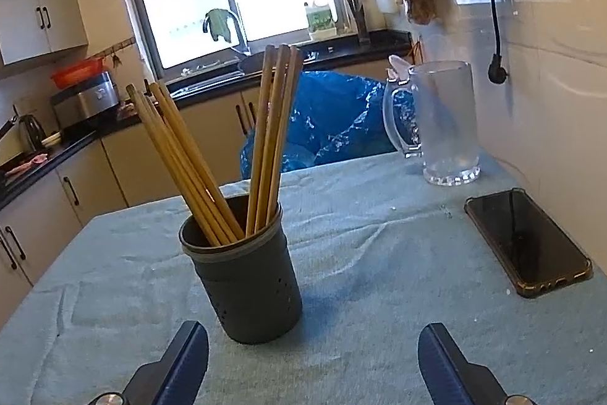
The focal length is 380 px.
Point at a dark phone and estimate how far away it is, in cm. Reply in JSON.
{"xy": [540, 258], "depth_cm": 29.4}
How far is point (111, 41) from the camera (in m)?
1.774
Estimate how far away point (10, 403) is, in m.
0.265
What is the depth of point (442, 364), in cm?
9.4
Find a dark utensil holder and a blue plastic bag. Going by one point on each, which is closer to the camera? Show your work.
Dark utensil holder: pixel (248, 278), depth ~ 26.9 cm
Blue plastic bag: pixel (337, 119), depth ~ 84.3 cm
Depths: 26.9 < 84.3
Answer: dark utensil holder
